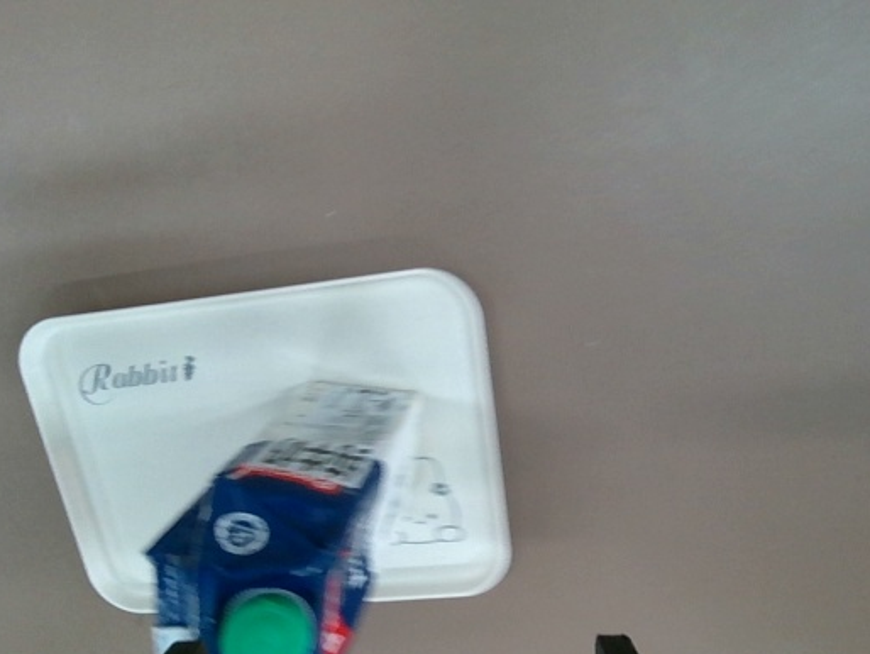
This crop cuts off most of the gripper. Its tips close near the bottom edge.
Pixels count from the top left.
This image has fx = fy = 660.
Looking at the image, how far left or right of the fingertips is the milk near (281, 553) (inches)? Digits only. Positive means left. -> 2
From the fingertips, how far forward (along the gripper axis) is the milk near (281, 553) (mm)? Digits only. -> 80
